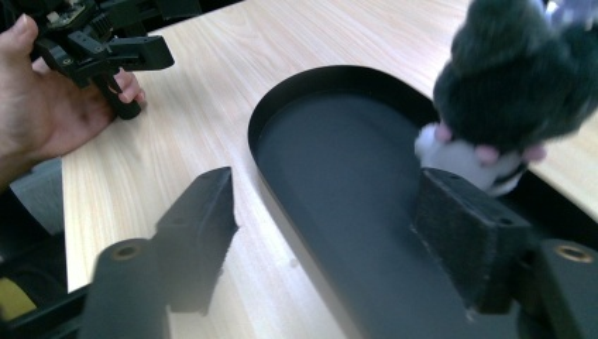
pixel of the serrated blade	no serrated blade visible
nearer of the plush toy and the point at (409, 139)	the plush toy
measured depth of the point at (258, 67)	35 centimeters
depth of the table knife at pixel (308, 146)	not in view
